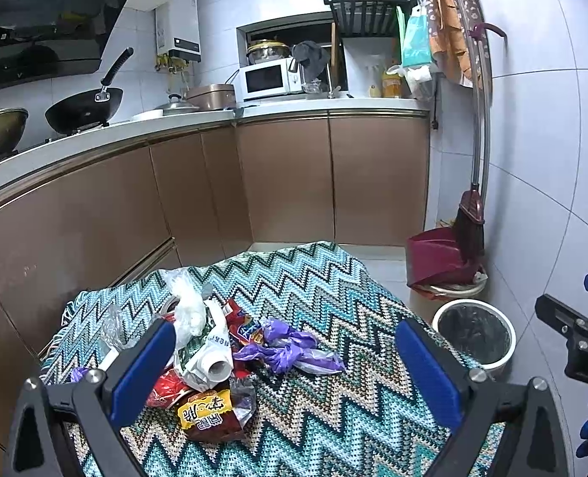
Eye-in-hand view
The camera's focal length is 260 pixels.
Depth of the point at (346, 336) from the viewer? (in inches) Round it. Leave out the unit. 13
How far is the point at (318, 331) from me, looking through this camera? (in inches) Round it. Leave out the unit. 13
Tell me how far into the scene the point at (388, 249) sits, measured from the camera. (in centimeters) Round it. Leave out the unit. 129
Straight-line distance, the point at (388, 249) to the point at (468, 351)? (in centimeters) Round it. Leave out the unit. 73
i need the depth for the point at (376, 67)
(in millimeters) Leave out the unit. 1300
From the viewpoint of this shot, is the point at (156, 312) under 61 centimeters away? Yes
